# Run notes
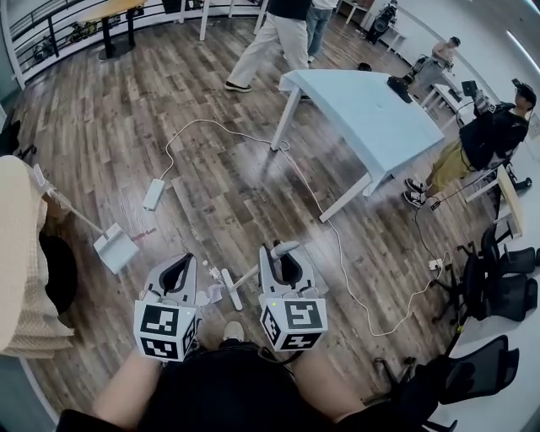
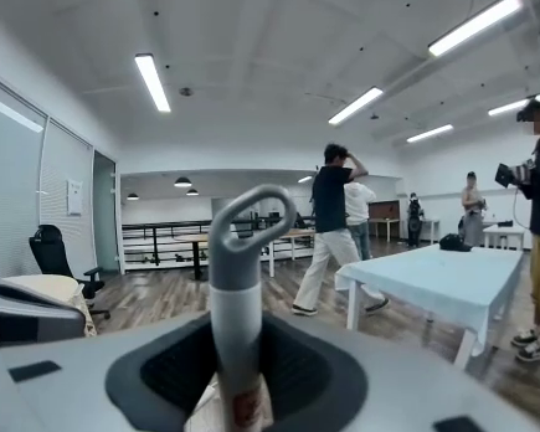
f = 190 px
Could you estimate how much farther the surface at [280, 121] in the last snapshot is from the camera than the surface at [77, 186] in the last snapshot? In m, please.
2.5 metres.
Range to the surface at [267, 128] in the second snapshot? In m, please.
4.1 metres.
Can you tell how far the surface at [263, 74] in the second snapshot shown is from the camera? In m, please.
2.9 metres.
